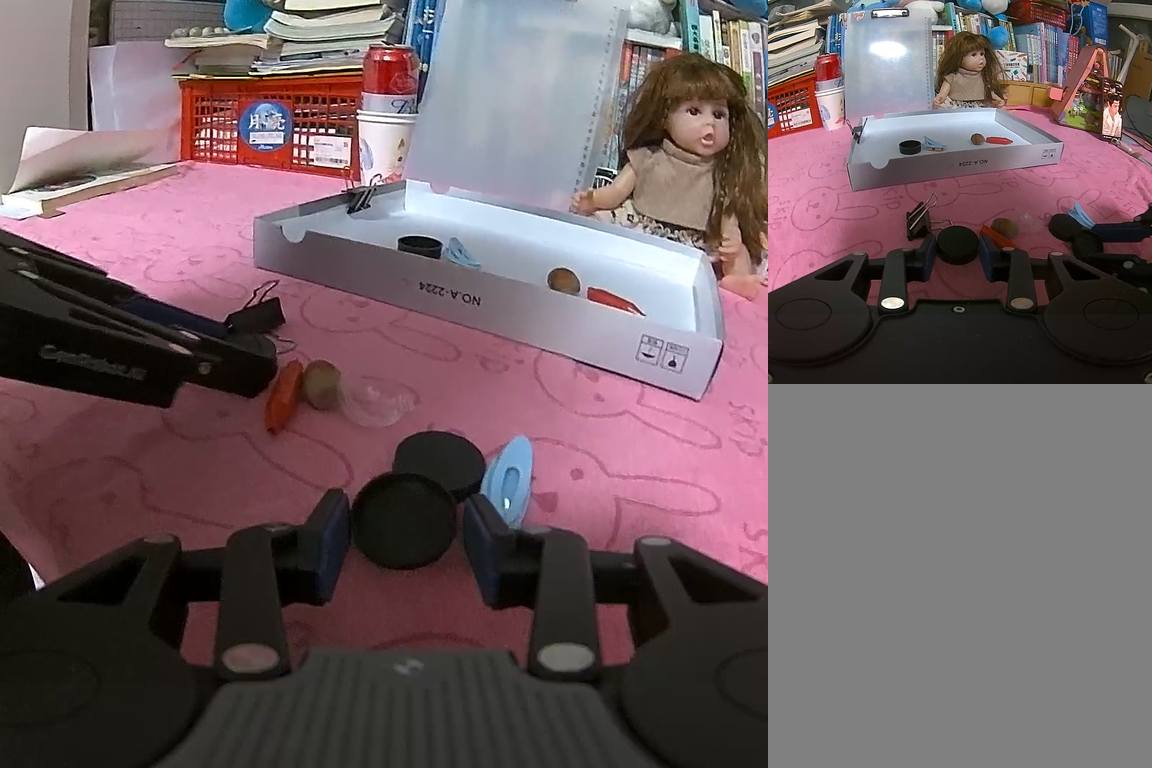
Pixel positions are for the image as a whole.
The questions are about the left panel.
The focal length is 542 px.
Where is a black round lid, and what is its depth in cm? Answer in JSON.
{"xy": [403, 519], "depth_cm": 15.2}
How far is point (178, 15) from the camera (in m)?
0.698
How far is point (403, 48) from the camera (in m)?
0.540
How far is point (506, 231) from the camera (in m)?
0.488
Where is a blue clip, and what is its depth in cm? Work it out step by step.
Location: (509, 482)
Endpoints: (485, 472), (532, 486)
Span in pixels = √((532 − 485)² + (486 − 472)²) = 49 px
Actual span ≈ 1.7 cm
Distance = focal length × actual span / span in pixels = 542 × 1.7 / 49 = 18.8 cm
